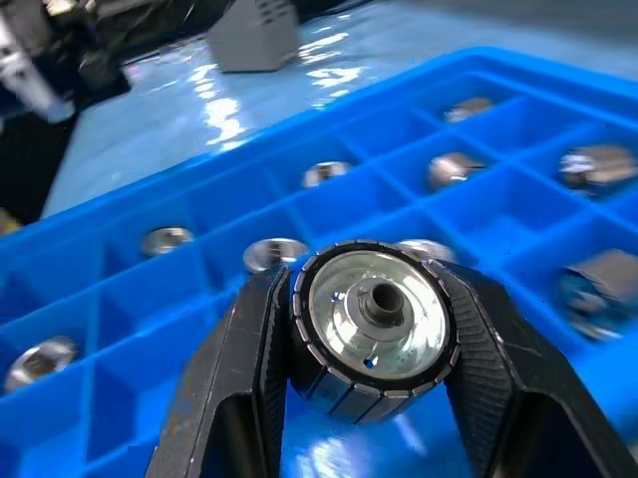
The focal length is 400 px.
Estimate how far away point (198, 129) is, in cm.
43.3
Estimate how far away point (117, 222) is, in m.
0.222
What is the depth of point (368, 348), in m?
0.076
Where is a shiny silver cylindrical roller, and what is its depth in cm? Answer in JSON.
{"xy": [451, 168], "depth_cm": 20.7}
